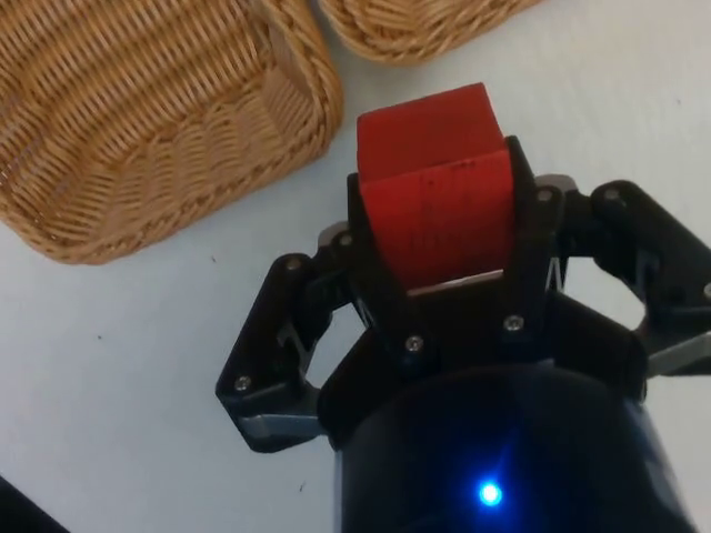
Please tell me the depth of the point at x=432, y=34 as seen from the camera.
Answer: 30 centimeters
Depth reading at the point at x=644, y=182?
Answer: 42 centimeters
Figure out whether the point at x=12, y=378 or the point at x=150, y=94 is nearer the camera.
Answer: the point at x=150, y=94
